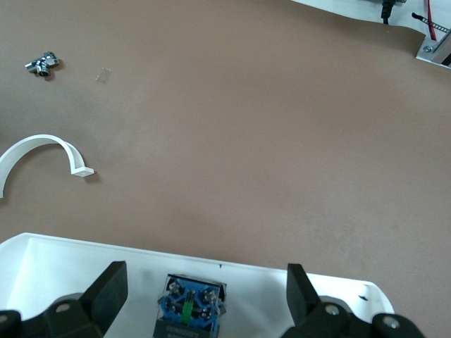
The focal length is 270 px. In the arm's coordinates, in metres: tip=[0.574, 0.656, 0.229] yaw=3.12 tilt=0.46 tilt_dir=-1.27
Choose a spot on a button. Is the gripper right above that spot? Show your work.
Button: pixel (189, 308)
Spot straight below the gripper: (215, 268)
Offset right in the picture ~ -0.011 m
Offset up in the picture ~ -0.022 m
Picture right, in the arm's axes = (cos(yaw), sin(yaw)) = (cos(3.12), sin(3.12)) = (-1.000, 0.022)
Picture up, in the arm's axes = (-sin(yaw), cos(yaw)) = (-0.022, -1.000)
Move = offset right * picture right + offset up * picture up = -0.011 * (-1.000, 0.022) + (-0.022) * (-0.022, -1.000) = (0.011, 0.022) m
Target = tip + move = (0.574, 0.656) + (0.011, 0.022) = (0.585, 0.678) m
Length of the move = sqrt(0.011**2 + 0.022**2) = 0.025 m
Lined up (within 0.02 m)? 0.025 >= 0.02, so no
